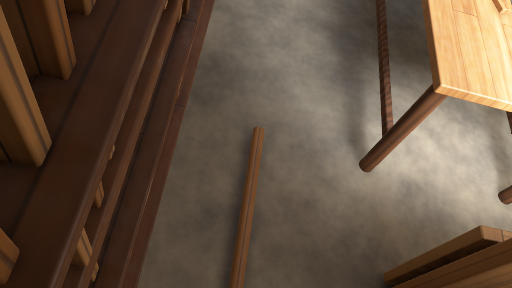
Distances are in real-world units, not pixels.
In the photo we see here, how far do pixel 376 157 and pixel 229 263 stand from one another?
88.7cm

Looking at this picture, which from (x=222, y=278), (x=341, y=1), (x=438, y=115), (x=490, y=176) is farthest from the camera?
(x=341, y=1)

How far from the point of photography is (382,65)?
2.295 meters

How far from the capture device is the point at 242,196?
1956mm

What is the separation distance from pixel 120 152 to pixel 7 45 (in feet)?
1.484

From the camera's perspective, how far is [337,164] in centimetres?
217.1

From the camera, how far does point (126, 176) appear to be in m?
0.752

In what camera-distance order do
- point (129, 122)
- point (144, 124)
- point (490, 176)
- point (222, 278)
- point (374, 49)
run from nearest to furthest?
point (129, 122)
point (144, 124)
point (222, 278)
point (490, 176)
point (374, 49)

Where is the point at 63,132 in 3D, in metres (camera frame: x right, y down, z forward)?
(-0.156, -0.009, 0.336)

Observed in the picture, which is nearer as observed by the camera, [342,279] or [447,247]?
[447,247]

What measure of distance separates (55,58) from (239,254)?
4.944 feet

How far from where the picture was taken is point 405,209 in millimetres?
2126

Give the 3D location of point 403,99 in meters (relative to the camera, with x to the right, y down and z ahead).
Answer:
(0.899, -0.271, 2.523)

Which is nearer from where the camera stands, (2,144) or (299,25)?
(2,144)

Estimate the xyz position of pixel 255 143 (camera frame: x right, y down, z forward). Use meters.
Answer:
(-0.002, -0.002, 2.041)

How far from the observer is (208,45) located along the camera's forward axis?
7.828 feet

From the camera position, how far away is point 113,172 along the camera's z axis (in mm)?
648

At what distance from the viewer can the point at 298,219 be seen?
1961 millimetres

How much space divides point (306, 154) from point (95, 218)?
5.351 feet

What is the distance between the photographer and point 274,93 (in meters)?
2.317

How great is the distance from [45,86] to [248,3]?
2445 mm

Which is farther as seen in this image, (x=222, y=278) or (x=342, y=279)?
(x=342, y=279)

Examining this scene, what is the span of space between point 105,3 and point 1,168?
19.6 centimetres
